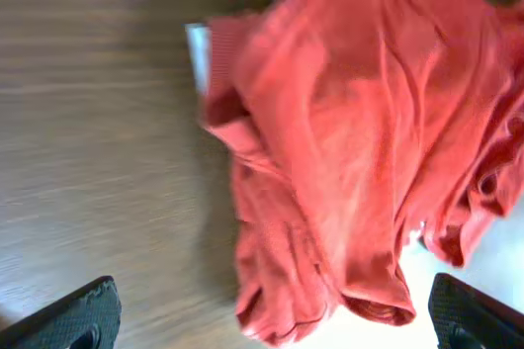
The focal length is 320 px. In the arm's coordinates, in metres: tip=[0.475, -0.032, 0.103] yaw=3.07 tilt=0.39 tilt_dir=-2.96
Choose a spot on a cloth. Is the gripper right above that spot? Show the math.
Cloth: at (397, 108)
Spot straight below the gripper: (206, 171)
Gap right in the picture ≈ 0.109 m
Gap up in the picture ≈ 0.038 m
Picture right, in the arm's axes = (cos(yaw), sin(yaw)) = (cos(3.07), sin(3.07)) = (-0.997, 0.072)
Picture up, in the arm's axes = (-sin(yaw), cos(yaw)) = (-0.072, -0.997)
Move = gap right · picture right + gap up · picture up = 0.109 · (-0.997, 0.072) + 0.038 · (-0.072, -0.997) = (-0.111, -0.030) m
New position = tip + move = (0.475, -0.032) + (-0.111, -0.030) = (0.364, -0.062) m
Length of the move = √((-0.111)² + (-0.030)²) = 0.115 m
Lined up (within 0.02 m)? 0.115 ≥ 0.02, so no
